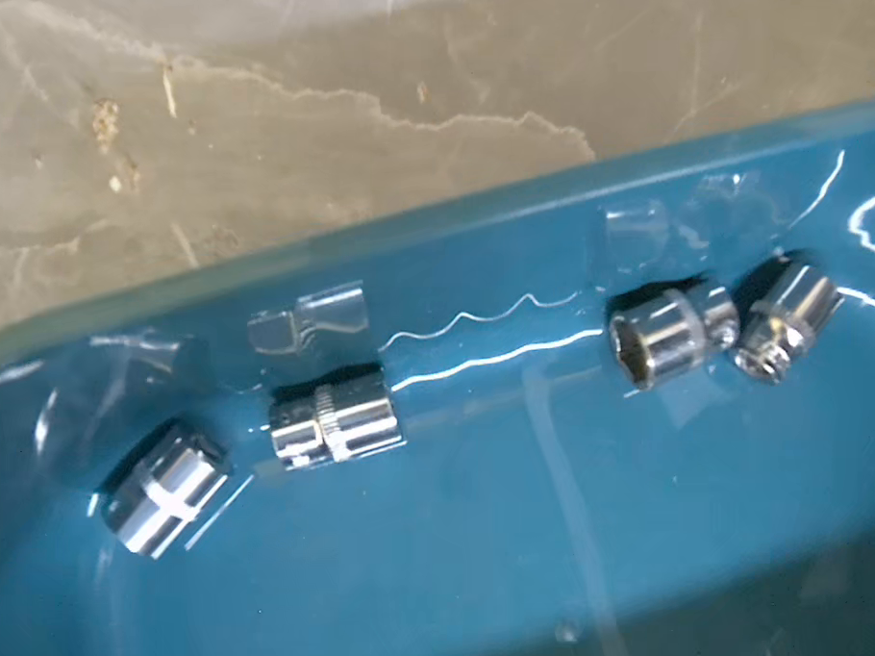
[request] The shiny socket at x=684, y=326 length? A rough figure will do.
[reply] about 3 cm
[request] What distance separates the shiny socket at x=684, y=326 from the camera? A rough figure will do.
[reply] about 16 cm
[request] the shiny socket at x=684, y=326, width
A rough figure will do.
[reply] about 2 cm
